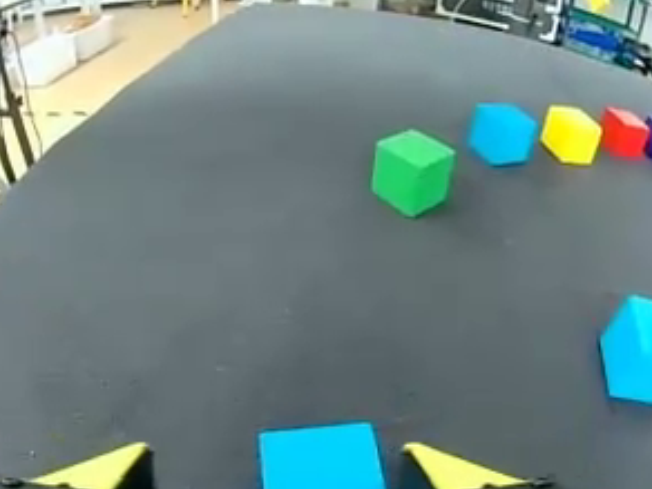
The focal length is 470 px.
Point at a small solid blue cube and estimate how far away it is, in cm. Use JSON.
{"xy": [320, 472], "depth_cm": 11.0}
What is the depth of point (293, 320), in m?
0.184
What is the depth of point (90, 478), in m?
0.082
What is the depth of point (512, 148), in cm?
26.5
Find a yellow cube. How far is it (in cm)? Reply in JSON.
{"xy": [570, 132], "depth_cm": 27.0}
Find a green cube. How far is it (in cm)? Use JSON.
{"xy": [409, 164], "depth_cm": 21.5}
